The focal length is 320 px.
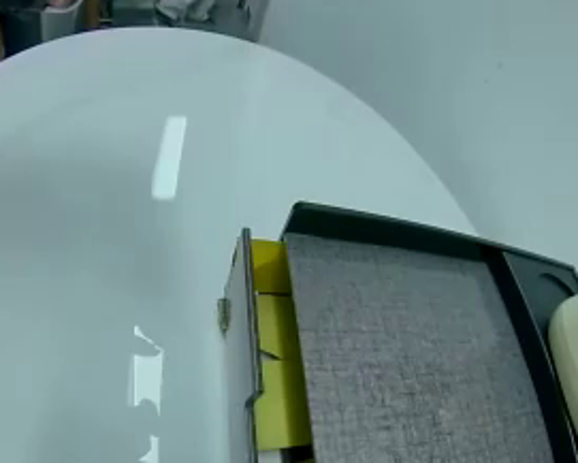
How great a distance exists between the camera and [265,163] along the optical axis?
306 millimetres

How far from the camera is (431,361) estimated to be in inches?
5.46

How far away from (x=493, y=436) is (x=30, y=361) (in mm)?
246

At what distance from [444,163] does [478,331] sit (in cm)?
37.5

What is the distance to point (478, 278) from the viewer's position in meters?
0.190

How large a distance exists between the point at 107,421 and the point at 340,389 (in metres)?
0.118

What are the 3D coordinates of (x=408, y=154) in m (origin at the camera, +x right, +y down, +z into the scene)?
(0.157, -0.105, 0.429)

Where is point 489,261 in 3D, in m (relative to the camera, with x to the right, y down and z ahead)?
(0.134, 0.014, 0.200)

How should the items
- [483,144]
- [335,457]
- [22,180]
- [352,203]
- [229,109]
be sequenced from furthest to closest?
[483,144], [229,109], [352,203], [22,180], [335,457]

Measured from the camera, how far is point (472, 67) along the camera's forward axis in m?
0.448

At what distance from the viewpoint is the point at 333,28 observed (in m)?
0.996

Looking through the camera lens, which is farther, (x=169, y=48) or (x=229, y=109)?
(x=169, y=48)

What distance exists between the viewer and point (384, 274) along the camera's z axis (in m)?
0.166

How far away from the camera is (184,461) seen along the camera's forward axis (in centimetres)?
12.6

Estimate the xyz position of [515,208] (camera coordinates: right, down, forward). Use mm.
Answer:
(264, -40, 348)

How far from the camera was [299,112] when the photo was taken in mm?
398

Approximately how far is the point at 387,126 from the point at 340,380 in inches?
16.61

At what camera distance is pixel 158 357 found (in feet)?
0.523

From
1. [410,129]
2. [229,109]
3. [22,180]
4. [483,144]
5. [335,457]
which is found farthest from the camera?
[410,129]

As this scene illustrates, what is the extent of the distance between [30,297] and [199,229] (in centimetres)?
12.1

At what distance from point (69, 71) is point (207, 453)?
0.423 metres

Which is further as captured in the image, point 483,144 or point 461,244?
point 483,144
